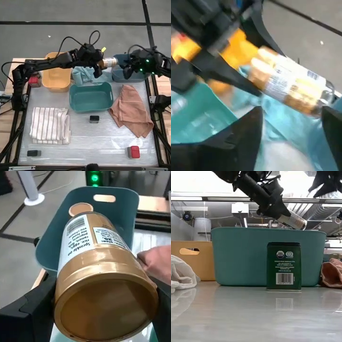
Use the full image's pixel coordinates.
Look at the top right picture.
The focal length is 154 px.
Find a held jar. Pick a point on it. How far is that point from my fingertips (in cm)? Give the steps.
Where the fingertips would meet: at (294, 111), depth ≈ 10.9 cm
Held jar: at (290, 85), depth ≈ 19.4 cm
Ahead = object depth - fingertip depth = 19.4 - 10.9 = 8.5 cm
Right of the fingertips ≈ 0.3 cm
Down from the fingertips ≈ -1.8 cm
Distance = √(ahead² + right² + down²) = √(8.5² + 0.3² + (-1.8)²) = 8.7 cm
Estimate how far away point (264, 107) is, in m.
0.43
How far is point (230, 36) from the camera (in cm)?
20.7
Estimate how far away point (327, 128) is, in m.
0.10
